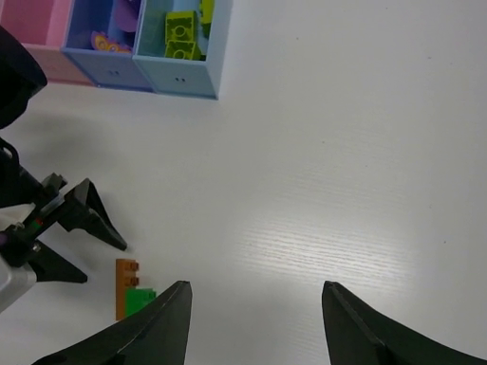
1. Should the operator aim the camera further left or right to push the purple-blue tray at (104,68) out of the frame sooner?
right
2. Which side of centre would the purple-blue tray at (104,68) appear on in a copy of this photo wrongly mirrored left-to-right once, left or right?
right
